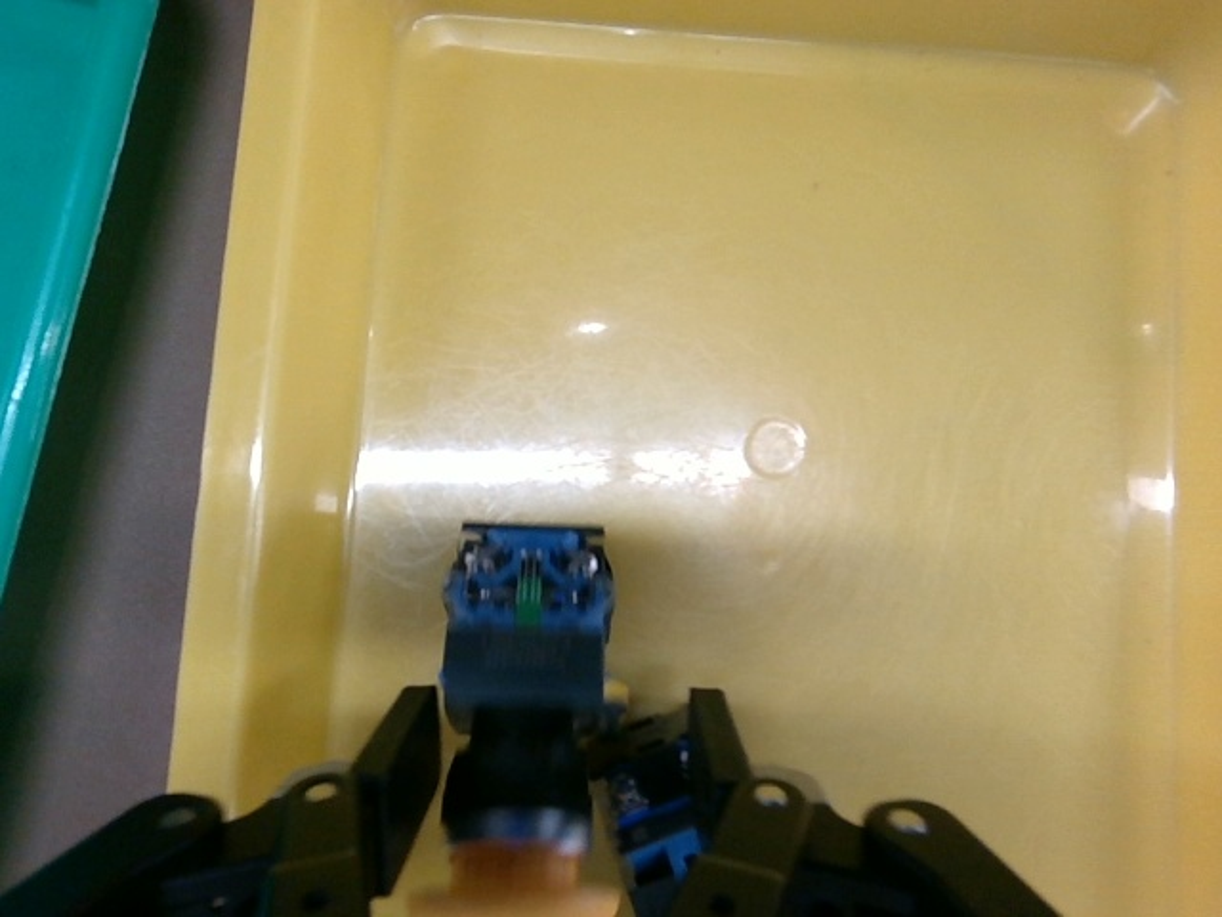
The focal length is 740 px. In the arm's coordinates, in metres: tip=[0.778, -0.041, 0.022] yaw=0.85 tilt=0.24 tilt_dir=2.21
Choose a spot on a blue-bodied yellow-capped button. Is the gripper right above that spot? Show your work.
Blue-bodied yellow-capped button: pixel (526, 621)
Spot straight below the gripper: (567, 730)
Offset right in the image ≈ -0.008 m
Offset up in the image ≈ 0.025 m
Image right, in the arm's axes = (cos(yaw), sin(yaw)) = (cos(0.85), sin(0.85)) = (0.660, 0.751)
Image up, in the arm's axes = (-sin(yaw), cos(yaw)) = (-0.751, 0.660)
Move = offset right * image right + offset up * image up = -0.008 * (0.660, 0.751) + 0.025 * (-0.751, 0.660) = (-0.024, 0.010) m
Target = tip + move = (0.778, -0.041) + (-0.024, 0.010) = (0.754, -0.031) m
Distance to move = sqrt((-0.024)^2 + 0.010^2) = 0.026 m
Lined up (within 0.02 m)? 0.026 >= 0.02, so no
